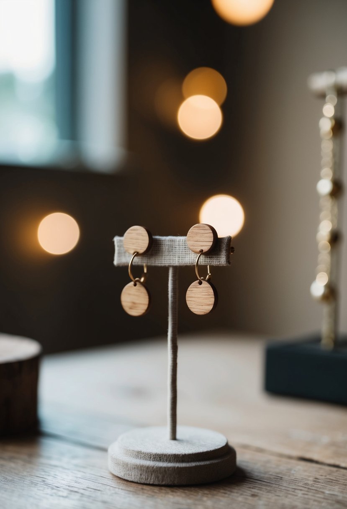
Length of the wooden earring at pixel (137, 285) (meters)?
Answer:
The object referred to as the wooden earring at pixel (137, 285) is roughly 0.041 m long.
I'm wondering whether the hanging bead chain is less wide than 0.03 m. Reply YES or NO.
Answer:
YES
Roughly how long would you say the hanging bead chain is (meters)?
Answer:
From one end to the other, the hanging bead chain is roughly 0.169 m.
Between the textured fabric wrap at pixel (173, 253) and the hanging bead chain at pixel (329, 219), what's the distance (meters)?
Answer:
From the textured fabric wrap at pixel (173, 253) to the hanging bead chain at pixel (329, 219) it is 0.220 m.
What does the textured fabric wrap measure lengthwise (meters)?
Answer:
The longest visible dimension of the textured fabric wrap is 0.052 m.
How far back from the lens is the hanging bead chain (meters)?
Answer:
The distance between the lens and the hanging bead chain is 0.613 m.
